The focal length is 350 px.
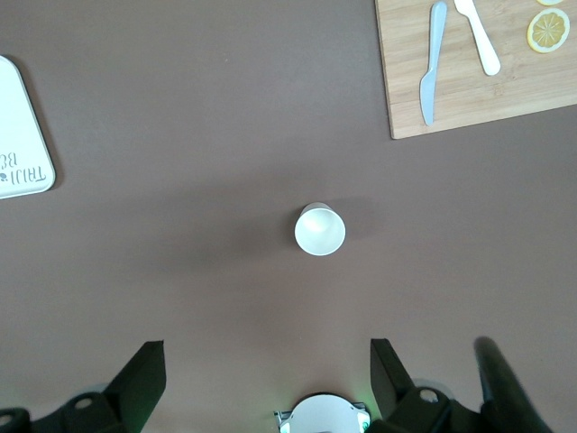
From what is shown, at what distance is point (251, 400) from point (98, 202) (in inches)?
19.53

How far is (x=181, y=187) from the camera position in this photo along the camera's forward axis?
1.971 ft

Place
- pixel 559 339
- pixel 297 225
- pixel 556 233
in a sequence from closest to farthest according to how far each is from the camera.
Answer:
pixel 297 225
pixel 556 233
pixel 559 339

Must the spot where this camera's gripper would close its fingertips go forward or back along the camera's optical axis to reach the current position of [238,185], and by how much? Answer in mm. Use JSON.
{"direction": "forward", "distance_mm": 435}

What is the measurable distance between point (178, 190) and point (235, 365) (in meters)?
0.367

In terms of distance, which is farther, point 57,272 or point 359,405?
point 359,405

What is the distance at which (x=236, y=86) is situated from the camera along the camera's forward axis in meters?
0.555

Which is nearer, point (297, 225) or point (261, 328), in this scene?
point (297, 225)

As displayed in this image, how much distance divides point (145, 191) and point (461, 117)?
53.7cm

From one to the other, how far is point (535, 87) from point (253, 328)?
630mm

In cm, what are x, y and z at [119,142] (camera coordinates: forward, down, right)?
(58.1, -12.7, -28.6)

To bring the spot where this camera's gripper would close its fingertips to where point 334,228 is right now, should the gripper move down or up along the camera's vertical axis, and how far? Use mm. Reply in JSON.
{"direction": "up", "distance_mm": 43}

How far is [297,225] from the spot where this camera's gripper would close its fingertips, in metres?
0.379

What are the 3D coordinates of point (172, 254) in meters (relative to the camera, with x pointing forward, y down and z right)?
(0.635, 0.067, -0.215)

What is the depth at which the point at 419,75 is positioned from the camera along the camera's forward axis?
0.534 metres

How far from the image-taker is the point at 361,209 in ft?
1.995

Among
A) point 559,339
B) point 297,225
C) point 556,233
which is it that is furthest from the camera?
point 559,339

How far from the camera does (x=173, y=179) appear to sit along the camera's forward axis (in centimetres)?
59.7

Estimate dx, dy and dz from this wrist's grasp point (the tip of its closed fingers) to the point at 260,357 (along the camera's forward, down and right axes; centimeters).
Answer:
(52.9, 21.9, -5.0)

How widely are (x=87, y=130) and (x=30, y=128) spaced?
9.3cm

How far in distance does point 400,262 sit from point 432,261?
5.7 cm

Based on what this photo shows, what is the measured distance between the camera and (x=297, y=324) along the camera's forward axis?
0.671 metres

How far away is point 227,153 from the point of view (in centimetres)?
58.4

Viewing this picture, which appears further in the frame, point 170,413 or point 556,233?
point 170,413

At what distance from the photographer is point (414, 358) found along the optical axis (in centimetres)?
69.0

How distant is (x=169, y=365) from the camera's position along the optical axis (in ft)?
2.302

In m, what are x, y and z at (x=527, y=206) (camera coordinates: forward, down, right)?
(0.601, -0.021, 0.413)
